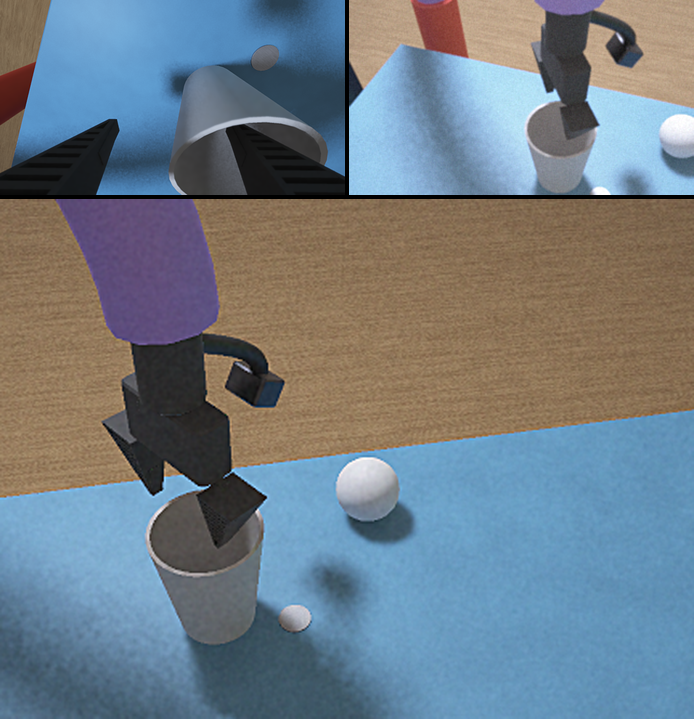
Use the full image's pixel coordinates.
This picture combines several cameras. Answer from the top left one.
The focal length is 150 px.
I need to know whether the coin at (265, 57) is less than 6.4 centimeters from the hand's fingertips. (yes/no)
No

